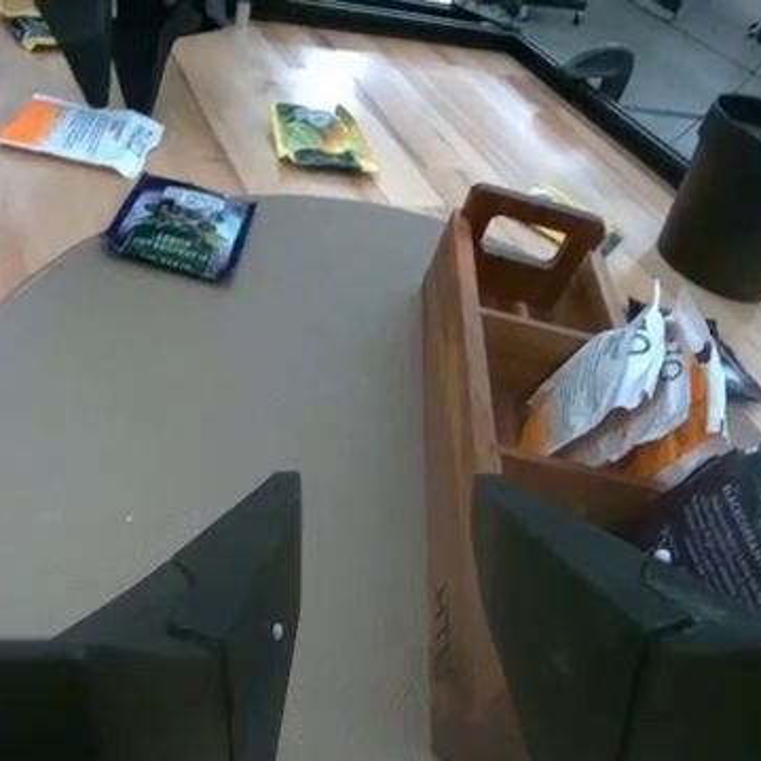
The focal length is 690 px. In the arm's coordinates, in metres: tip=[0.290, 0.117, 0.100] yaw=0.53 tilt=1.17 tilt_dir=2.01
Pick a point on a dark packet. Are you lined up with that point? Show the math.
Dark packet: at (178, 229)
Spot straight below the gripper: (278, 750)
Gap right in the image ≈ -0.066 m
Gap up in the image ≈ 0.236 m
Image right, in the arm's axes = (cos(yaw), sin(yaw)) = (cos(0.53), sin(0.53)) = (0.863, 0.506)
Image up, in the arm's axes = (-sin(yaw), cos(yaw)) = (-0.506, 0.863)
Move = gap right × image right + gap up × image up = -0.066 × (0.863, 0.506) + 0.236 × (-0.506, 0.863) = (-0.176, 0.170) m
Target = tip + move = (0.290, 0.117) + (-0.176, 0.170) = (0.114, 0.287) m
Distance to move = √((-0.176)² + 0.170²) = 0.245 m
Lined up (within 0.02 m)? 0.245 ≥ 0.02, so no
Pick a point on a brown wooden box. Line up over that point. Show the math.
Brown wooden box: at (485, 313)
Spot straight below the gripper: (278, 750)
Gap right in the image ≈ 0.070 m
Gap up in the image ≈ 0.156 m
Image right, in the arm's axes = (cos(yaw), sin(yaw)) = (cos(0.53), sin(0.53)) = (0.863, 0.506)
Image up, in the arm's axes = (-sin(yaw), cos(yaw)) = (-0.506, 0.863)
Move = gap right × image right + gap up × image up = 0.070 × (0.863, 0.506) + 0.156 × (-0.506, 0.863) = (-0.019, 0.170) m
Target = tip + move = (0.290, 0.117) + (-0.019, 0.170) = (0.271, 0.287) m
Distance to move = √((-0.019)² + 0.170²) = 0.171 m
Lined up to begin with (within 0.02 m)? 0.171 ≥ 0.02, so no
